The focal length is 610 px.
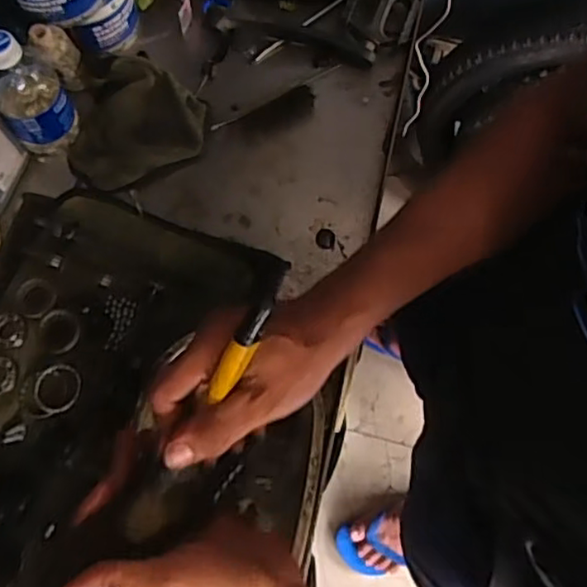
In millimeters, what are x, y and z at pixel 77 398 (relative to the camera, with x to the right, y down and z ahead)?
(-189, 80, 577)

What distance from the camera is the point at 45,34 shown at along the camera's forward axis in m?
0.550

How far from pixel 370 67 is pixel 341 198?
16.6 cm

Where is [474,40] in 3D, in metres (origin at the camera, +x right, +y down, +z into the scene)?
(0.377, -0.531, 1.170)

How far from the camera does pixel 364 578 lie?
4.418 feet

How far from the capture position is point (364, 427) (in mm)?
1413

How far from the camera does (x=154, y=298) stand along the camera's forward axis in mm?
589

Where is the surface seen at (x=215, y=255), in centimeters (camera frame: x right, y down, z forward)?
(-7.7, -4.6, 60.7)

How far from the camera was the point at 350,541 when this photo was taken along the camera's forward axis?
1358 mm

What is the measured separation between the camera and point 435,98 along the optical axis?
1175 mm

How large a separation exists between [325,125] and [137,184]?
20.8 cm

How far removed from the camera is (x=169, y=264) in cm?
59.8

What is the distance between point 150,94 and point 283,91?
0.147m

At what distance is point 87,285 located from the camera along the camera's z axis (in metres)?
0.589

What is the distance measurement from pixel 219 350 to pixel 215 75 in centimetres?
38.2

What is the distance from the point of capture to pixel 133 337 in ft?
1.914
